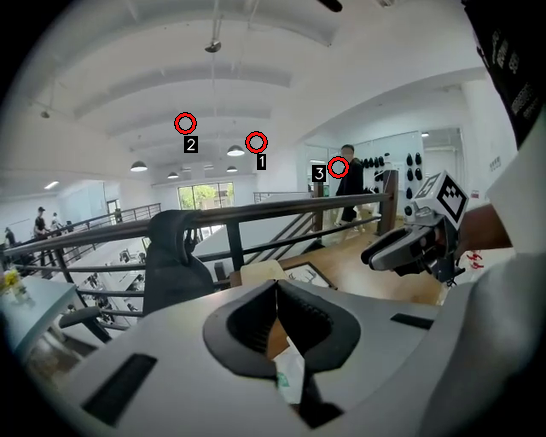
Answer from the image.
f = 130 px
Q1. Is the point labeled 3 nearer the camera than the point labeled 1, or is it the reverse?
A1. point labeled 3

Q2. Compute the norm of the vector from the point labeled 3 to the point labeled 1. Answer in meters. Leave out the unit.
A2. 3.60

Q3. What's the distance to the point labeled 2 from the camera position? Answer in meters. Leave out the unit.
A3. 3.02

